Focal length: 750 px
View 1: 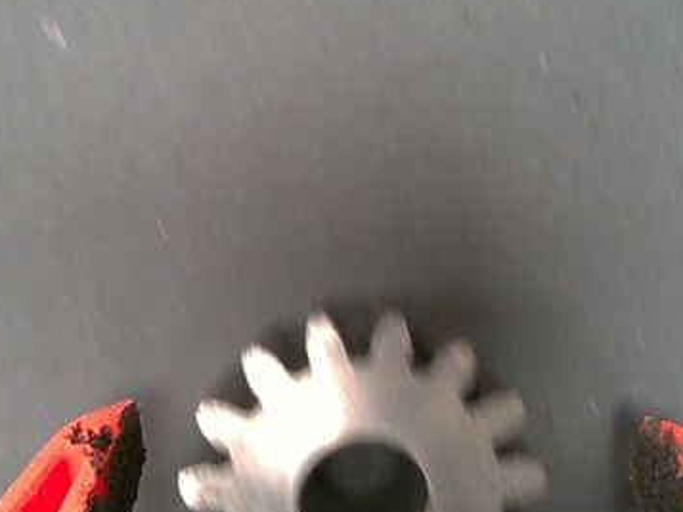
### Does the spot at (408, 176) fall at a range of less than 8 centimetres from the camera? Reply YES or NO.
NO

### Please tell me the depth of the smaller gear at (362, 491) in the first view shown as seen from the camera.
10.9 centimetres

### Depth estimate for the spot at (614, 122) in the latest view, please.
11.2 centimetres

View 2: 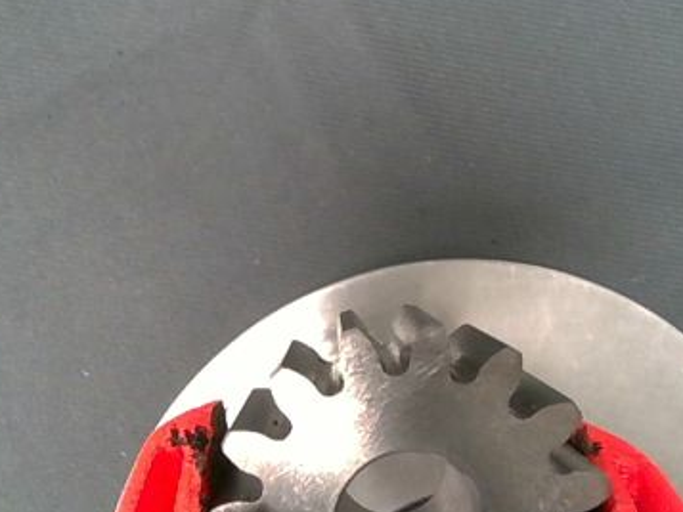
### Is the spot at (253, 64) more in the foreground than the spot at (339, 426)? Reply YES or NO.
NO

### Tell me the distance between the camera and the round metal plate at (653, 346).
14.7 centimetres

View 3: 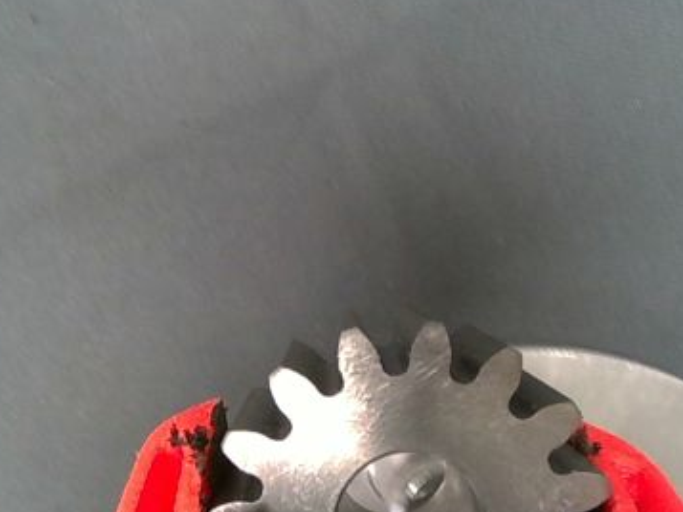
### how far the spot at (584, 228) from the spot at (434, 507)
7.7 centimetres

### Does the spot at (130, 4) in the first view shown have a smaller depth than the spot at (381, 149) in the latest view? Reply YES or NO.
YES

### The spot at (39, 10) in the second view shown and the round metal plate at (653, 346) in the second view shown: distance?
13.7 centimetres

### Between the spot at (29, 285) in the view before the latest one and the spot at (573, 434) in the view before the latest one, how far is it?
10.8 centimetres

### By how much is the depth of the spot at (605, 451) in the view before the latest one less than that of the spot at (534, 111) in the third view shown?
6.2 centimetres

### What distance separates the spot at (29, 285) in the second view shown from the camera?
14.4 centimetres

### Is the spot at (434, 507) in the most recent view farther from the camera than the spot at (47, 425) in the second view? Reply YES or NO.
NO

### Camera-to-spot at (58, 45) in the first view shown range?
11.0 centimetres

